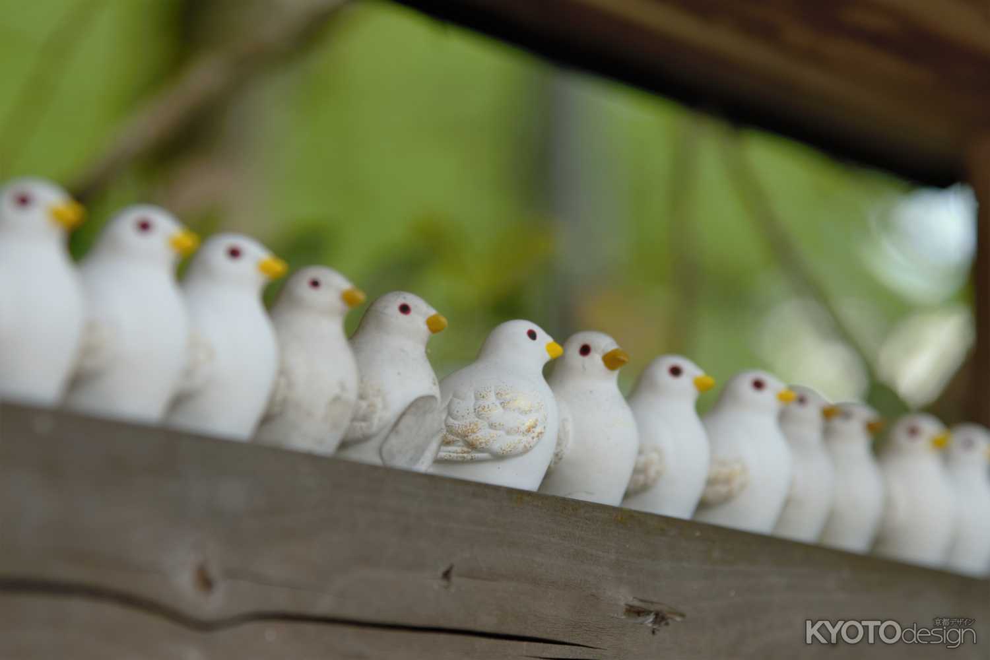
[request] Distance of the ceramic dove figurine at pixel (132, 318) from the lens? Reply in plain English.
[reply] Measured from the camera, the ceramic dove figurine at pixel (132, 318) is 574 millimeters away.
